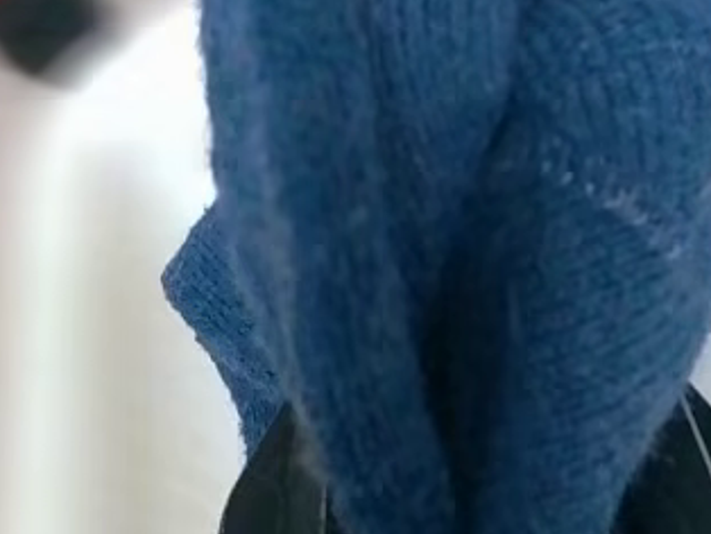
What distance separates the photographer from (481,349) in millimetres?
60

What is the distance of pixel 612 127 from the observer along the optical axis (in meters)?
0.056

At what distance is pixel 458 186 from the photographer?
6.1cm

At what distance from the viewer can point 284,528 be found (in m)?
0.062

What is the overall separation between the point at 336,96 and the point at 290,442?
28 mm

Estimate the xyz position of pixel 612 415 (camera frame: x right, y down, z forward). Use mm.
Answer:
(16, 9, 58)

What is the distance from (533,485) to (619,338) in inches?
0.43

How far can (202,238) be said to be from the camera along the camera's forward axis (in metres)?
0.101

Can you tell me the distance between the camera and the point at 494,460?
0.059m

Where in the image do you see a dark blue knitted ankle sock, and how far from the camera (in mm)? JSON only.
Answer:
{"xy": [521, 121], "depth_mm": 59}

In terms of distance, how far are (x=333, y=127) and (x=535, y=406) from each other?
0.072 feet

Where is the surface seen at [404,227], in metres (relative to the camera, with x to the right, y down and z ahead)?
(0.003, -0.003, 0.061)

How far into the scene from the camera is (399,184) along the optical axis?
6.1cm

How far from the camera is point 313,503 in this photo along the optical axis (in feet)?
0.208

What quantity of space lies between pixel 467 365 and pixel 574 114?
0.018 m
